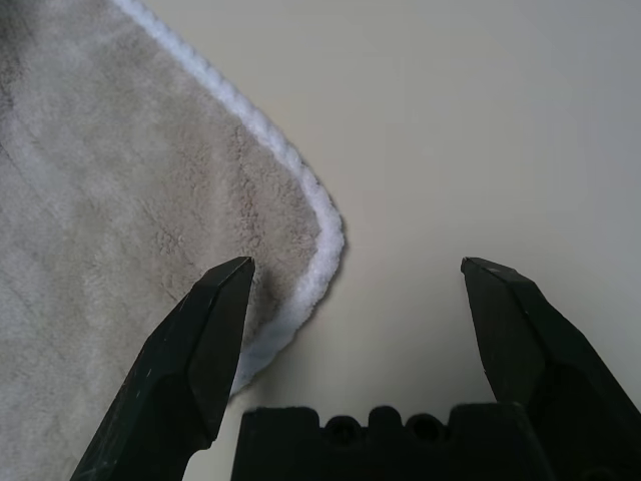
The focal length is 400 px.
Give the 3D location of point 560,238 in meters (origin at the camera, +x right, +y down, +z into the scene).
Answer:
(0.088, -0.001, 0.140)

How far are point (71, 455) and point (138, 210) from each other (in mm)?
80

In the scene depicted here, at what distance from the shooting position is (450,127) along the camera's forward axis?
0.155 m

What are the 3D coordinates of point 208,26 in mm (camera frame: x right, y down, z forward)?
(-46, -92, 167)

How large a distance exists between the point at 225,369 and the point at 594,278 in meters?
0.127

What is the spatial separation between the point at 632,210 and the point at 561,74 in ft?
0.211

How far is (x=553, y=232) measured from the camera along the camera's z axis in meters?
0.141

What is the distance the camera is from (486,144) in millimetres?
153

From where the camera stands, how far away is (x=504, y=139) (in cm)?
15.4

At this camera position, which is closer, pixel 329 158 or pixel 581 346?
pixel 581 346

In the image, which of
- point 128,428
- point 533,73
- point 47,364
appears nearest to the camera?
point 128,428

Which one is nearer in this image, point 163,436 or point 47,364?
point 163,436

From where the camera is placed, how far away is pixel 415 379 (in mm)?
124

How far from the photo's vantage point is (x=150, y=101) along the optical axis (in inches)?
6.13

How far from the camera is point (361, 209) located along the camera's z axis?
5.62 inches

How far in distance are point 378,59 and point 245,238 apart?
0.312 feet

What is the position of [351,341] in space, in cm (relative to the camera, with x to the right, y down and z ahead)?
(1.2, 3.3, 12.8)

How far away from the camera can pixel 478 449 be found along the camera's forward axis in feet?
0.191

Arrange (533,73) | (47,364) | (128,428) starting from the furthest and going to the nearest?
(533,73), (47,364), (128,428)

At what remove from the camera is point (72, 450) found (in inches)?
4.58

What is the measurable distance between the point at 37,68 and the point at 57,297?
99mm

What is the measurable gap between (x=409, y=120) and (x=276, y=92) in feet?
0.177
